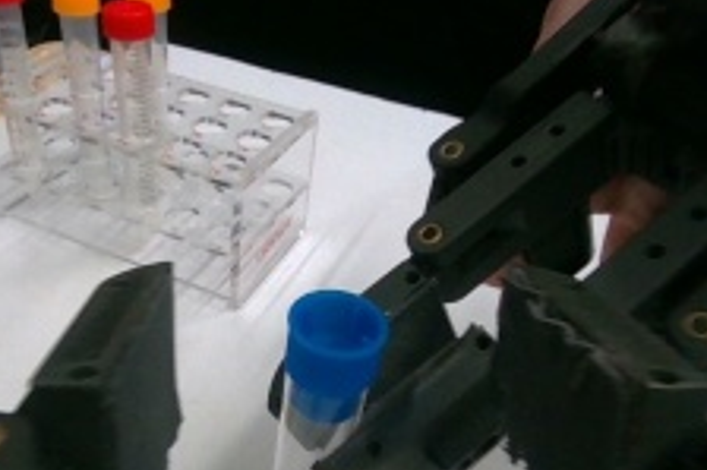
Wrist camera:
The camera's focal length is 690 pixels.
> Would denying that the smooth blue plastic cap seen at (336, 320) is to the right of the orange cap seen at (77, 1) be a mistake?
Yes
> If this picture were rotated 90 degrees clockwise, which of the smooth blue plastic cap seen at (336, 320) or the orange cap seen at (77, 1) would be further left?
The smooth blue plastic cap
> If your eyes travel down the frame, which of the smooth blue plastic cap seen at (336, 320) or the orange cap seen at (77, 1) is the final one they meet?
The smooth blue plastic cap
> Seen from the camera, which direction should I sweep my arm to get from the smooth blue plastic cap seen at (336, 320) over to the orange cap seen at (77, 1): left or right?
Left
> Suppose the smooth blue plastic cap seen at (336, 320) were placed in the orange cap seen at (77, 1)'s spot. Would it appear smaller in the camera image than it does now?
Yes
